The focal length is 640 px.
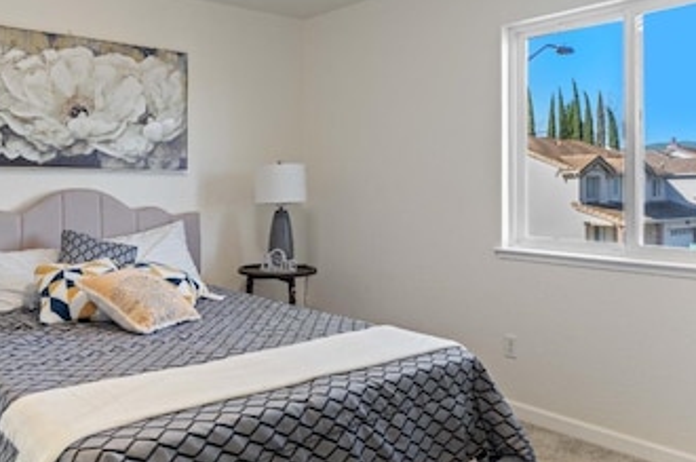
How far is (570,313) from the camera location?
3.38m

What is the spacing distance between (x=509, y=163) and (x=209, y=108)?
1.90 meters

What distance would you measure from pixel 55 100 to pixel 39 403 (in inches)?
85.2

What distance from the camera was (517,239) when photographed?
367 centimetres

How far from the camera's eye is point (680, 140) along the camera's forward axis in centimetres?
310

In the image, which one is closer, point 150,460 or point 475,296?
point 150,460

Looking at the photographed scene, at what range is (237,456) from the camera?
175cm

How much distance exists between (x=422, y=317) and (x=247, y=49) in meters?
2.12

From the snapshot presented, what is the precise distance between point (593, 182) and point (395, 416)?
182cm

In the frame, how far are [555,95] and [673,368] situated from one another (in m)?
1.41

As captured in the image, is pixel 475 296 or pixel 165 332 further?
pixel 475 296

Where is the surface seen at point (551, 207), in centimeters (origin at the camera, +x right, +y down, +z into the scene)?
(104, -13, 359)

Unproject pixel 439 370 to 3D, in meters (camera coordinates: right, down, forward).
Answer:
(0.30, 0.48, 2.37)

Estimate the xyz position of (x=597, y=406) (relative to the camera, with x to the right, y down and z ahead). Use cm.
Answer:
(114, 81, 331)

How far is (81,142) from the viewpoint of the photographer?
11.3ft

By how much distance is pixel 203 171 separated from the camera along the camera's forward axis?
13.5 ft

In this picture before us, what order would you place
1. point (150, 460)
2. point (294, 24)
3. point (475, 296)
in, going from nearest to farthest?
point (150, 460) < point (475, 296) < point (294, 24)

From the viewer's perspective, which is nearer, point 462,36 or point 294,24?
point 462,36

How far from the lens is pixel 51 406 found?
1.71 metres

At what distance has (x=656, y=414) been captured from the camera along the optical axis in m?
3.12

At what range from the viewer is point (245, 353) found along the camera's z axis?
234 centimetres

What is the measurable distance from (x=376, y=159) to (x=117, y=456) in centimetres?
293

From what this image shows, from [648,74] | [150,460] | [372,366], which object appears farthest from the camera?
[648,74]
